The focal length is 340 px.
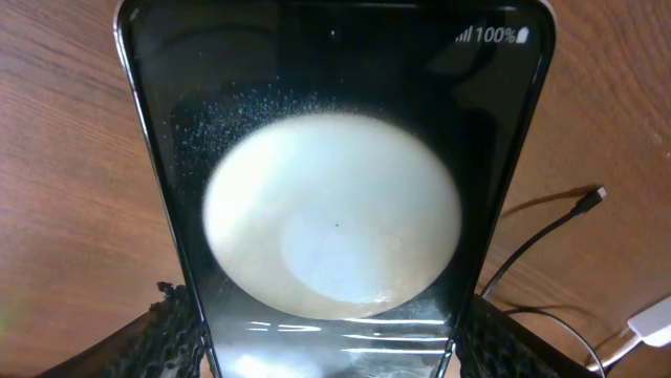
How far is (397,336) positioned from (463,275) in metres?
0.026

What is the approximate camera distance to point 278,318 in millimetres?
86

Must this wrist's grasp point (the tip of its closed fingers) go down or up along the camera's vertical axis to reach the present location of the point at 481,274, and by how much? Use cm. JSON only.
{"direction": "down", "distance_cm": 4.7}

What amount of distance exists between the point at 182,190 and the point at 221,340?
4.7 centimetres

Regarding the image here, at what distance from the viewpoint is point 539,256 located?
31.8 centimetres

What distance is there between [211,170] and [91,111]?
162 millimetres

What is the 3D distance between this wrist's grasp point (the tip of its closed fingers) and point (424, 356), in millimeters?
29

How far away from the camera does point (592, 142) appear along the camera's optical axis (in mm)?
246

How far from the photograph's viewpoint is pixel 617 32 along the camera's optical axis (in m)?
0.198

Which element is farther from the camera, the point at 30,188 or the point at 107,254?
the point at 107,254

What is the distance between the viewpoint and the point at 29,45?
16.0 centimetres

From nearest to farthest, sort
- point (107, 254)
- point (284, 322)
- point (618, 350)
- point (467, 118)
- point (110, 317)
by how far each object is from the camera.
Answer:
point (467, 118), point (284, 322), point (107, 254), point (110, 317), point (618, 350)

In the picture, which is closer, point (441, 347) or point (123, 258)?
point (441, 347)

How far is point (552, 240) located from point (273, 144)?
0.325 meters

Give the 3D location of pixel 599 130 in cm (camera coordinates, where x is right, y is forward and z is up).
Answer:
(18.8, 24.0, 4.2)

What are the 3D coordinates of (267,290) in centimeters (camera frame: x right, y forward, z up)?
(-1.6, 8.0, -2.4)

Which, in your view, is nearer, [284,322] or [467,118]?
[467,118]

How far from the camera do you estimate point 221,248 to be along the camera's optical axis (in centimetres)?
7.5

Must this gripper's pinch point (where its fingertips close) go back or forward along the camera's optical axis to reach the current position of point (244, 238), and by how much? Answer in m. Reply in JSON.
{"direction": "back", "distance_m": 0.022}

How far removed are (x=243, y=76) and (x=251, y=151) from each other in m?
0.014

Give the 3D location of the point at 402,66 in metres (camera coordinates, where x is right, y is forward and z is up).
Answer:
(0.011, 0.057, 0.021)

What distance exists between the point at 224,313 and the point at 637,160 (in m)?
0.323

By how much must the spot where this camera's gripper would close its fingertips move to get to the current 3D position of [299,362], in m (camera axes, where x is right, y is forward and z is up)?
(-0.010, 0.001, -0.016)

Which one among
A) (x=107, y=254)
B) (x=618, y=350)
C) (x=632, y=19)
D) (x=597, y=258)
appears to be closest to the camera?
(x=632, y=19)

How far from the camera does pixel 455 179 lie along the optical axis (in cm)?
6.7

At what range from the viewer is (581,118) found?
231mm

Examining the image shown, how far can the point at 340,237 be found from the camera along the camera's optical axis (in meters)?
0.072
